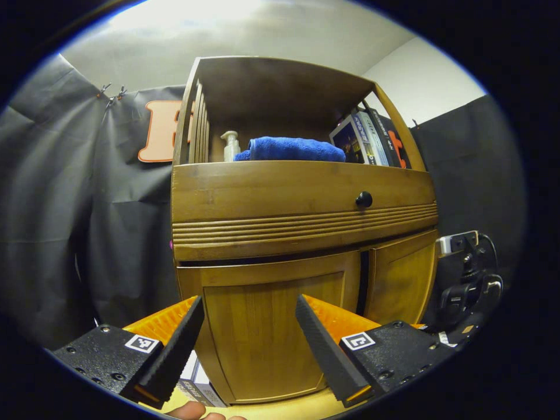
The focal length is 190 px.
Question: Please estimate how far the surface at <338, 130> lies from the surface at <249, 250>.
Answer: Approx. 54.5 centimeters.

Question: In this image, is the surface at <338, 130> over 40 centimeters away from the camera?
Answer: Yes.

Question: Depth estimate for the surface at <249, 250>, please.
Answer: Approx. 21.0 centimeters.

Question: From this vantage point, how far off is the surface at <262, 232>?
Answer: Approx. 21.8 centimeters.

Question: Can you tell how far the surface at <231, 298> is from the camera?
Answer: Approx. 20.7 centimeters.

